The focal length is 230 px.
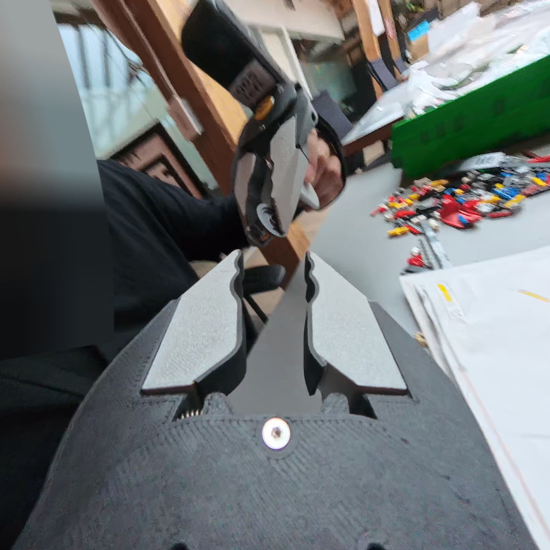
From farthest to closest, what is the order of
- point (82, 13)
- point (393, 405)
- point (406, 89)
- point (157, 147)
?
point (82, 13), point (406, 89), point (157, 147), point (393, 405)

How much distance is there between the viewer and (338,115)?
59.26 inches

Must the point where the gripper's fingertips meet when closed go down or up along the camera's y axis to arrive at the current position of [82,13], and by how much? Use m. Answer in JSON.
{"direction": "up", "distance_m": 2.179}

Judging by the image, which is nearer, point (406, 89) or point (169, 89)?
point (169, 89)

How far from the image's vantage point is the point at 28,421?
0.197 m

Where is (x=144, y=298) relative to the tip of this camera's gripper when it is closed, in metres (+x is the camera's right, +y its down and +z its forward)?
(-0.175, 0.045, 0.158)

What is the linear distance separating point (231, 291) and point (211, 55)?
8.27 inches

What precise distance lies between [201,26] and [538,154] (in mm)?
433

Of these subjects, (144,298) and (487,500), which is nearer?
(487,500)

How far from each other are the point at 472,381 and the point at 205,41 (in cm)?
30.8

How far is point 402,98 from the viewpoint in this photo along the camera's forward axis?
3.168ft

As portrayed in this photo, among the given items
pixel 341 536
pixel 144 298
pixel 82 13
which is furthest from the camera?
pixel 82 13

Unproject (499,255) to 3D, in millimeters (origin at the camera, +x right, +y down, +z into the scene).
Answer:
(213, -19, 219)

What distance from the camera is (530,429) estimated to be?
0.118 meters

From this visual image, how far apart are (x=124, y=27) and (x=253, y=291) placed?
964 mm

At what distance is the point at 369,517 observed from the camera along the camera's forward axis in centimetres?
3.9

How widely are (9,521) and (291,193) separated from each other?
0.323 m

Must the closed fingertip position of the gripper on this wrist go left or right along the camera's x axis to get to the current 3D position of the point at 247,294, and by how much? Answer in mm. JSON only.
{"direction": "left", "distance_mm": 55}

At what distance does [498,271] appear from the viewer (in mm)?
203

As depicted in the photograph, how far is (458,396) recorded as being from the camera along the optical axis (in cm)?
6.1

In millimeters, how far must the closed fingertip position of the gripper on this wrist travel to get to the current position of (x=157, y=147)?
724

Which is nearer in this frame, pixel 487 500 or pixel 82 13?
pixel 487 500

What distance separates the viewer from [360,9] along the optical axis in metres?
3.602

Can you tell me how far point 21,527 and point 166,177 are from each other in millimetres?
744

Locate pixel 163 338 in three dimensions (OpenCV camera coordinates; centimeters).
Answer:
(-3.7, 2.1, 7.7)

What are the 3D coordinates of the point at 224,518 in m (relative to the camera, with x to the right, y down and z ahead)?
(-0.009, 0.041, 0.039)

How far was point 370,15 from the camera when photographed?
3.622 m
